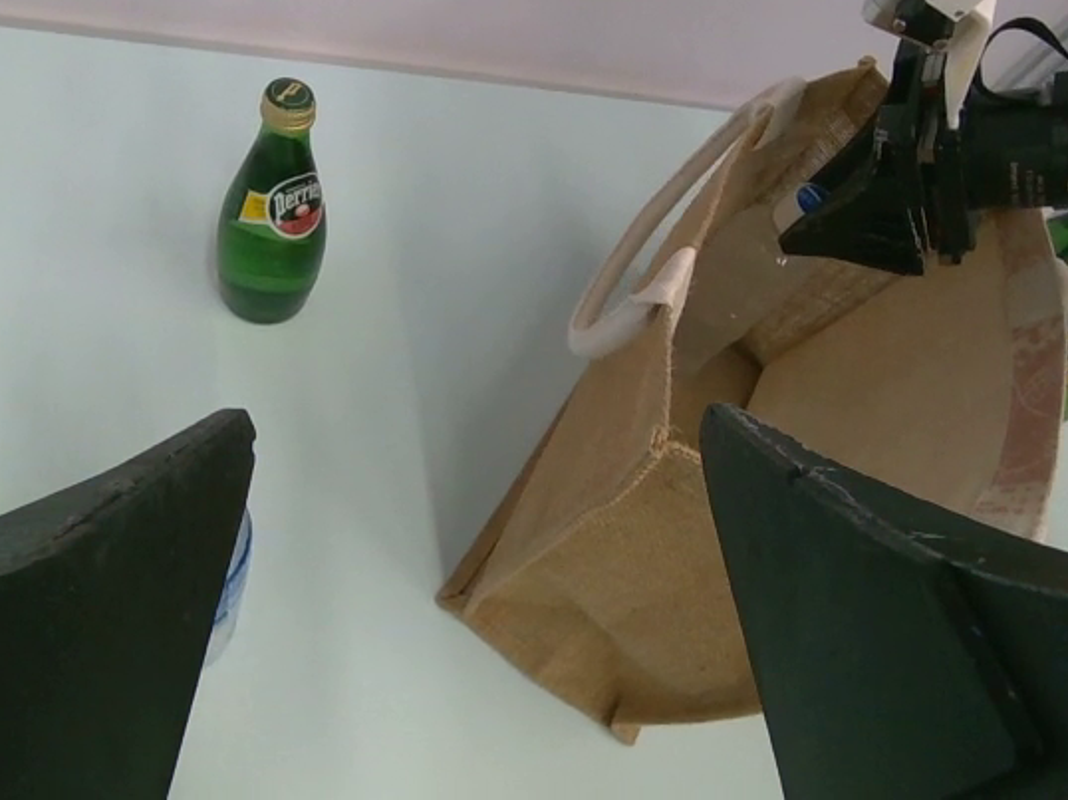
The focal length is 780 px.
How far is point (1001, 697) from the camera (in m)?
0.064
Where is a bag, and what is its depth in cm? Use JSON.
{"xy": [924, 382], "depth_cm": 46.5}
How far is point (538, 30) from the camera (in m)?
0.734
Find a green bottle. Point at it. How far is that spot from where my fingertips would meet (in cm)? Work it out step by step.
Where the fingertips would meet: at (473, 422), depth ≈ 14.9 cm
Green bottle: at (270, 233), depth ≈ 45.7 cm
Forward = object depth − fingertip depth = 45.7 − 14.9 = 30.8 cm
Right of the fingertips ≈ -12.3 cm
Down from the fingertips ≈ -7.5 cm
Total distance = √(forward² + right² + down²) = √(30.8² + (-12.3)² + (-7.5)²) = 34.0 cm
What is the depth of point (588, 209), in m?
0.693
